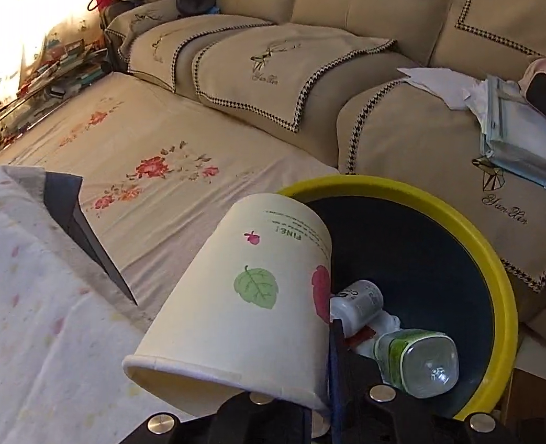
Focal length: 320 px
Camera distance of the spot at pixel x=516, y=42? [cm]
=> 71.9
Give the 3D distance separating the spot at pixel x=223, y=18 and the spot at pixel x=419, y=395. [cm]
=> 175.3
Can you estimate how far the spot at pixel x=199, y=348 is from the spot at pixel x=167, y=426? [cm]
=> 2.4
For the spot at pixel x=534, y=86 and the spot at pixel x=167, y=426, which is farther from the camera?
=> spot at pixel x=534, y=86
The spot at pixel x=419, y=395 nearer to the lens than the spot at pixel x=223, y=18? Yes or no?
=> Yes
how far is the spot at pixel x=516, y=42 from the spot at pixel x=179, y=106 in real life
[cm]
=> 137.4
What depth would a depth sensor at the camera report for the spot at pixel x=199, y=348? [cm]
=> 8.2
